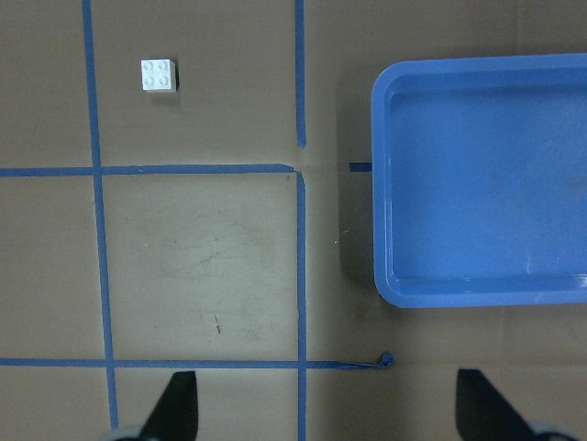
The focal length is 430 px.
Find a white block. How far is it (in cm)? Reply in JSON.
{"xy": [158, 73], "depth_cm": 47.0}
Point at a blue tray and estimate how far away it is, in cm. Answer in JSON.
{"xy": [480, 138], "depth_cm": 48.0}
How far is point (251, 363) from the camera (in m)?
0.524
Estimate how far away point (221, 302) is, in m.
0.516
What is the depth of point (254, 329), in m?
0.519
